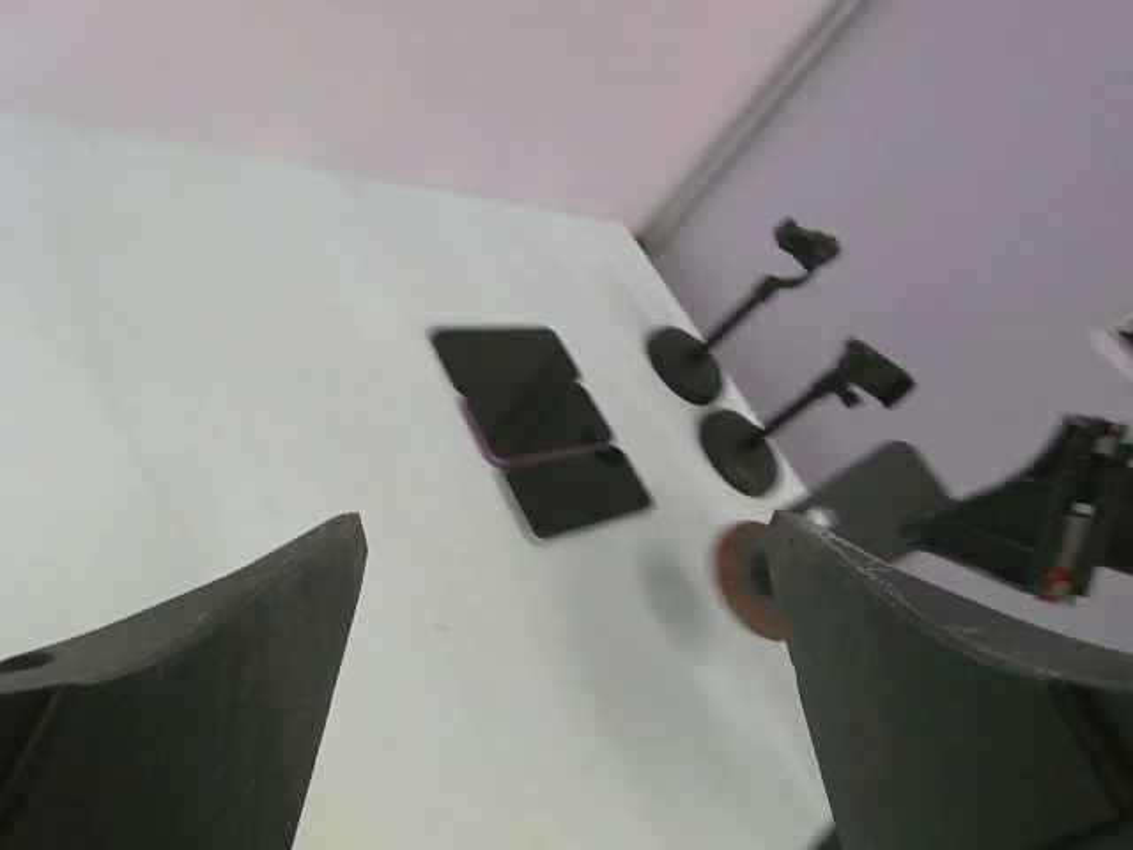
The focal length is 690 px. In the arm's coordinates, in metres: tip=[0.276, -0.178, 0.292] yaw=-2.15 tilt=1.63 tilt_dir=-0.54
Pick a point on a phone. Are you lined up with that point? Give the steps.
Phone: pixel (563, 494)
Going straight down, the gripper lands at: (237, 824)
Offset right in the picture ≈ 0.178 m
Offset up in the picture ≈ 0.273 m
Picture right, in the arm's axes = (cos(yaw), sin(yaw)) = (cos(-2.15), sin(-2.15)) = (-0.547, -0.837)
Picture up, in the arm's axes = (-sin(yaw), cos(yaw)) = (0.837, -0.547)
Move = offset right × picture right + offset up × picture up = 0.178 × (-0.547, -0.837) + 0.273 × (0.837, -0.547) = (0.131, -0.298) m
Goal = tip + move = (0.276, -0.178) + (0.131, -0.298) = (0.407, -0.476) m
Length of the move = √(0.131² + (-0.298)²) = 0.326 m
Lined up (within 0.02 m)? 0.326 ≥ 0.02, so no
